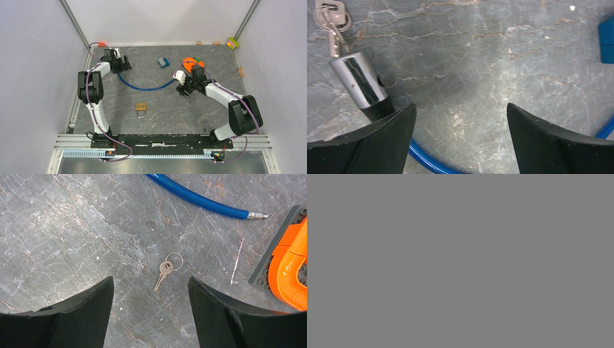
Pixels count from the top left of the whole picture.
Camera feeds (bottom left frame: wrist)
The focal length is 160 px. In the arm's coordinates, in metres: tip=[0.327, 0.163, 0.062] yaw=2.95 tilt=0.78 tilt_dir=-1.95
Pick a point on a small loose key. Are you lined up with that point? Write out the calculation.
Small loose key: at (162, 272)
Where the gripper would land if lowered vertically: (144, 269)
Error right in the picture ≈ 0.023 m
Error up in the picture ≈ -0.005 m
Picture right, in the arm's axes = (cos(yaw), sin(yaw)) = (cos(2.95), sin(2.95)) = (-0.982, 0.190)
Picture up, in the arm's axes = (-sin(yaw), cos(yaw)) = (-0.190, -0.982)
Move = error right × picture right + error up × picture up = 0.023 × (-0.982, 0.190) + (-0.005) × (-0.190, -0.982) = (-0.022, 0.009) m
Goal = tip + move = (0.327, 0.163) + (-0.022, 0.009) = (0.305, 0.172) m
Distance to move = √((-0.022)² + 0.009²) = 0.024 m
Lined up (within 0.02 m)? 0.024 ≥ 0.02, so no
